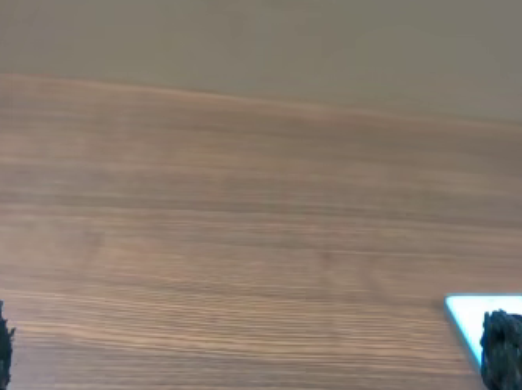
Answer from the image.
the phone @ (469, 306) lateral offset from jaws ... Right by 14.7 centimetres.
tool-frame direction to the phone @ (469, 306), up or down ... Down.
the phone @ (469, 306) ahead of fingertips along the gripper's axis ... 19.7 centimetres.
